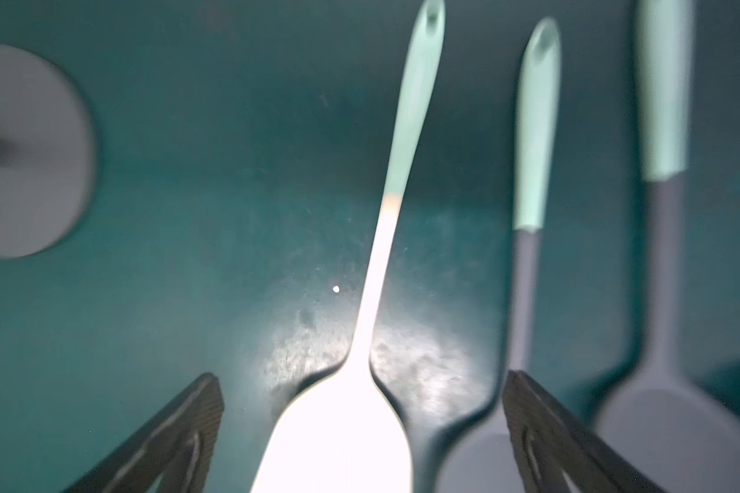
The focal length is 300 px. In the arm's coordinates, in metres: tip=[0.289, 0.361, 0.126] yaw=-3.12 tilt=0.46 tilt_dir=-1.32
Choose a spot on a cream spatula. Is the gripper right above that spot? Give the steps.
Cream spatula: pixel (366, 310)
Where the gripper would land: (379, 298)
Offset right in the picture: about -0.009 m
Offset up in the picture: about -0.008 m
Picture right, in the arm's axes = (cos(yaw), sin(yaw)) = (cos(-3.12), sin(-3.12)) = (-1.000, -0.022)
Picture up, in the arm's axes = (-sin(yaw), cos(yaw)) = (0.022, -1.000)
Move = offset right * picture right + offset up * picture up = -0.009 * (-1.000, -0.022) + (-0.008) * (0.022, -1.000) = (0.009, 0.008) m
Target = tip + move = (0.289, 0.361) + (0.009, 0.008) = (0.298, 0.369) m
Length of the move = sqrt(0.009^2 + 0.008^2) = 0.012 m
Lined up (within 0.02 m)? 0.012 < 0.02, so yes
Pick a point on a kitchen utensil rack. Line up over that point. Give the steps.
Kitchen utensil rack: pixel (6, 150)
Where the gripper would land: (379, 298)
Offset right in the picture: about -0.272 m
Offset up in the picture: about 0.095 m
Picture right, in the arm's axes = (cos(yaw), sin(yaw)) = (cos(-3.12), sin(-3.12)) = (-1.000, -0.022)
Picture up, in the arm's axes = (-sin(yaw), cos(yaw)) = (0.022, -1.000)
Move = offset right * picture right + offset up * picture up = -0.272 * (-1.000, -0.022) + 0.095 * (0.022, -1.000) = (0.274, -0.089) m
Target = tip + move = (0.289, 0.361) + (0.274, -0.089) = (0.563, 0.272) m
Length of the move = sqrt(0.274^2 + (-0.089)^2) = 0.288 m
Lined up already (within 0.02 m)? 0.288 >= 0.02, so no
